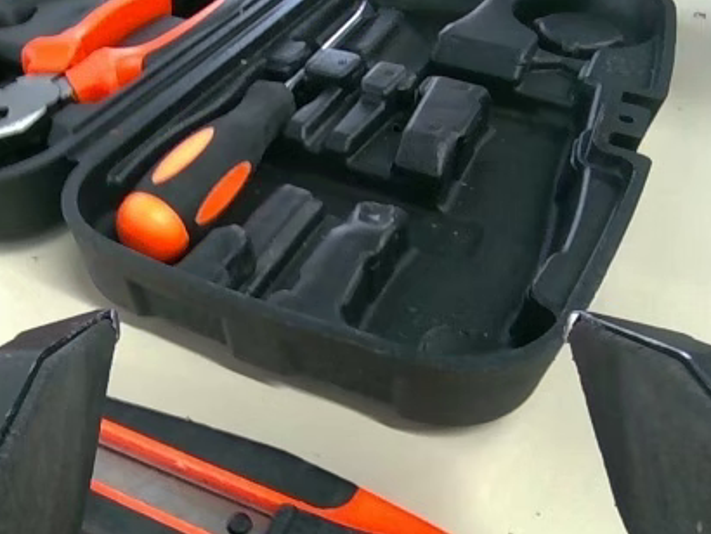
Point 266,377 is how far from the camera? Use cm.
17.5 centimetres
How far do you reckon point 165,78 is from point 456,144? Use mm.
97 millimetres
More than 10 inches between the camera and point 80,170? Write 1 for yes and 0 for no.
0
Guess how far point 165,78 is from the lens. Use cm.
22.5 centimetres
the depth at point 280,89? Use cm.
23.2 centimetres
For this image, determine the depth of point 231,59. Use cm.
23.8 centimetres
